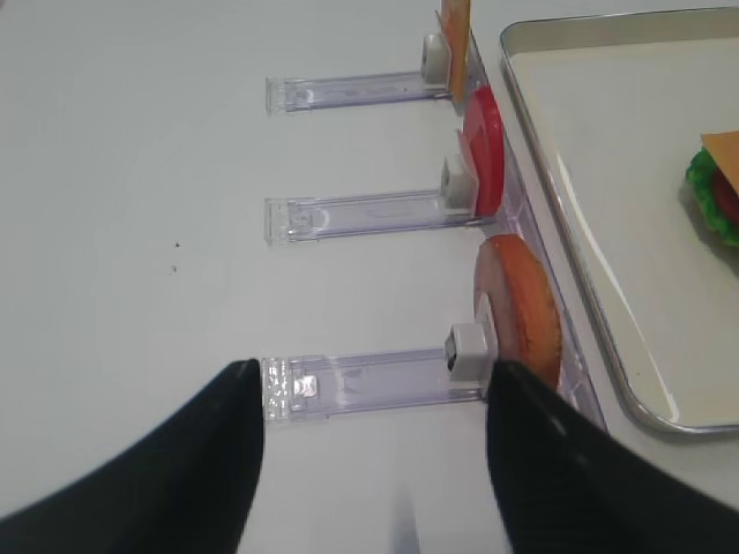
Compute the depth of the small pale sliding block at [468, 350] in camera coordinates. about 29.3 cm
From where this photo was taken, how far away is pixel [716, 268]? about 36.8 cm
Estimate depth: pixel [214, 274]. about 37.8 cm
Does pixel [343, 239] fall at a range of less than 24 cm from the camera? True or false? false
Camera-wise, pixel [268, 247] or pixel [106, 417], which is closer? pixel [106, 417]
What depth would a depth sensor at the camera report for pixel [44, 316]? about 36.4 cm
